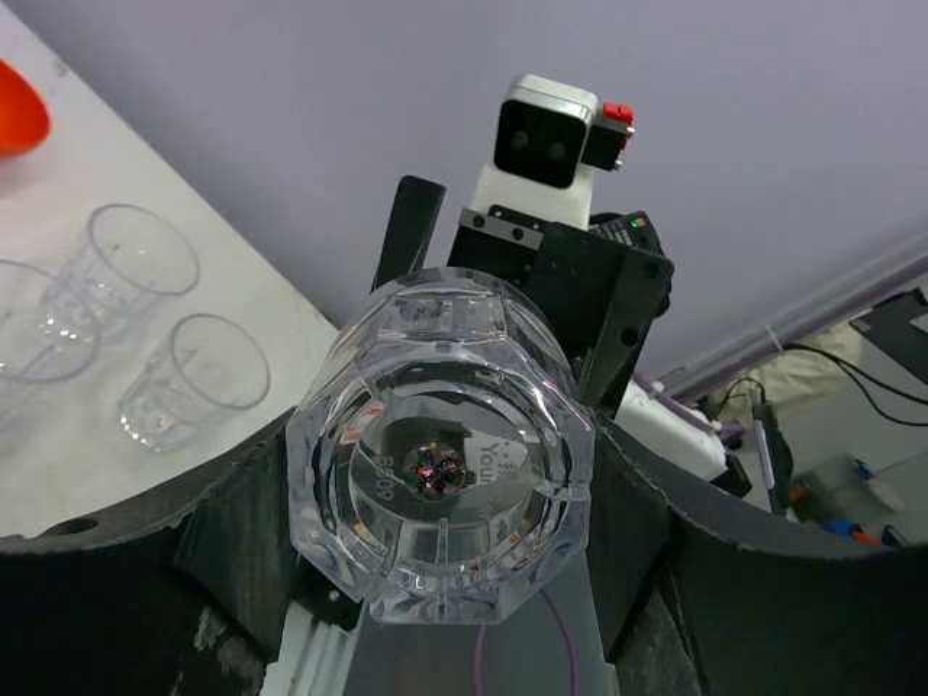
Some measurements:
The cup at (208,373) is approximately 8.6 centimetres in width.
